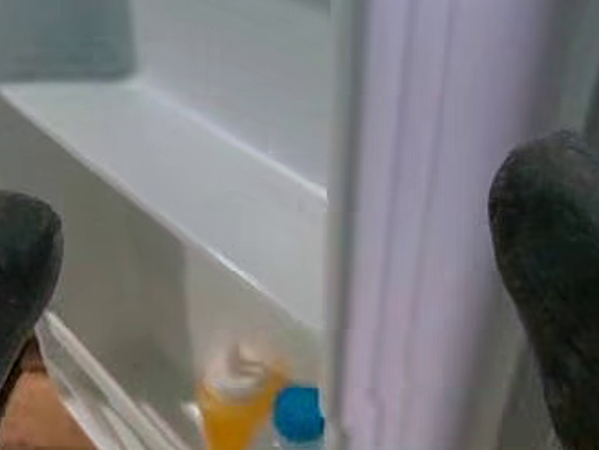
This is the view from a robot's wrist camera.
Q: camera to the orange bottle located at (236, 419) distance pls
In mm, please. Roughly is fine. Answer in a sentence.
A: The camera depth at the orange bottle located at (236, 419) is 493 mm.
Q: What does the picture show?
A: Two dark gripper fingers frame a blurry view of pale shelving with an orange bottle-like item and a blue-capped item near the bottom.
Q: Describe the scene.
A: A blurry close-up looks into a pale, shelf-like space that resembles the inside of a fridge or its door. Near the bottom are an orange bottle-like item with a whitish top and a clear item with a blue cap. Two dark, rounded gripper fingers show at the left and right edges, and a pale vertical panel fills much of the right side.
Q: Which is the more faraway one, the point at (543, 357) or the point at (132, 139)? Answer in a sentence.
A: Of the point at (543, 357) and the point at (132, 139), the one with the larger depth is the point at (132, 139).
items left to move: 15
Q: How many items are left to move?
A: 15 items
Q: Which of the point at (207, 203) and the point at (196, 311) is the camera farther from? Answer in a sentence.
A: Out of the point at (207, 203) and the point at (196, 311), the one further from the camera is the point at (196, 311).
